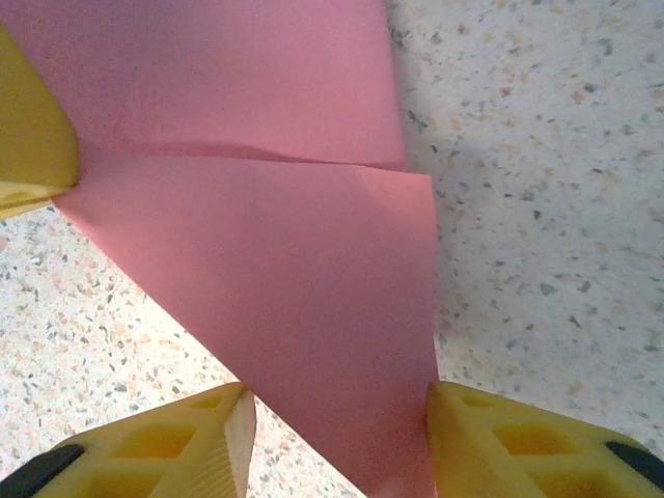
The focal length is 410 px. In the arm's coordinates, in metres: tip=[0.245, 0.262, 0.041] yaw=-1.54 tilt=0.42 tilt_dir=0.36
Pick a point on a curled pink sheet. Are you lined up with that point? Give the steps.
Curled pink sheet: at (292, 258)
Where the gripper would land: (346, 381)
Gap right in the picture ~ -0.014 m
Gap up in the picture ~ 0.032 m
Picture right, in the arm's axes = (cos(yaw), sin(yaw)) = (cos(-1.54), sin(-1.54)) = (0.031, -1.000)
Picture up, in the arm's axes = (-sin(yaw), cos(yaw)) = (1.000, 0.031)
Move = gap right * picture right + gap up * picture up = -0.014 * (0.031, -1.000) + 0.032 * (1.000, 0.031) = (0.032, 0.015) m
New position = tip + move = (0.245, 0.262) + (0.032, 0.015) = (0.277, 0.277) m
Length of the move = sqrt(0.032**2 + 0.015**2) = 0.035 m
Lined up (within 0.02 m)? 0.035 >= 0.02, so no
